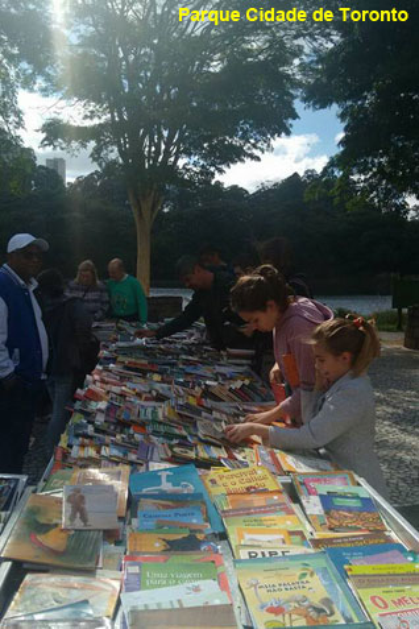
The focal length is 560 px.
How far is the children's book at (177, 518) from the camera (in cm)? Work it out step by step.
Edge pixels: (136, 523), (208, 522)
Actual size ~ 21.1 cm
Apparent size = sqrt((208 - 136)**2 + (523 - 522)**2) = 72 px
Distance = focal length * actual size / apparent size = 560 * 21.1 / 72 = 164.1 cm
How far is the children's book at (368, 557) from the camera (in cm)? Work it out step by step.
Edge pixels: (332, 562), (412, 556)
Actual size ~ 20.7 cm
Apparent size = sqrt((412 - 332)**2 + (562 - 556)**2) = 80 px
Distance = focal length * actual size / apparent size = 560 * 20.7 / 80 = 144.9 cm
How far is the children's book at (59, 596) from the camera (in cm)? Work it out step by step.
Edge pixels: (14, 596), (118, 596)
Actual size ~ 23.6 cm
Apparent size = 118 - 14 = 104 px
Distance = focal length * actual size / apparent size = 560 * 23.6 / 104 = 127.1 cm
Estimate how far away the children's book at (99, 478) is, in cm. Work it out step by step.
Edge pixels: (68, 482), (128, 482)
Actual size ~ 20.1 cm
Apparent size = 128 - 68 = 60 px
Distance = focal length * actual size / apparent size = 560 * 20.1 / 60 = 187.6 cm
